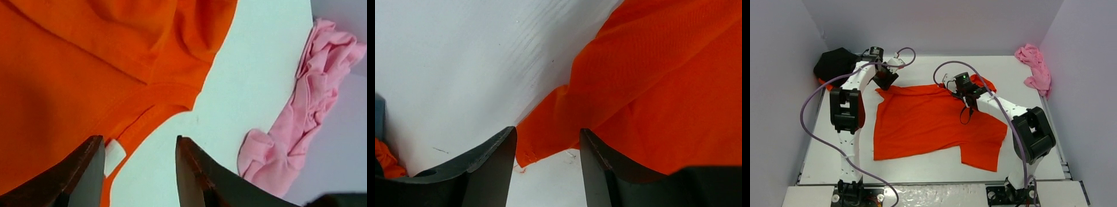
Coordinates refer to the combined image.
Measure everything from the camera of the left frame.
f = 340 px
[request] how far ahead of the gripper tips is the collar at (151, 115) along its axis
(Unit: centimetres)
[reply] approximately 10.0 cm
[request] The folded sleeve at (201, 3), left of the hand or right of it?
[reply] right
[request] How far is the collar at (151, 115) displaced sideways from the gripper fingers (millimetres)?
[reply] 10 mm right
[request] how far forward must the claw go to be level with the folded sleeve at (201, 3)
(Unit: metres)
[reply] approximately 0.150 m
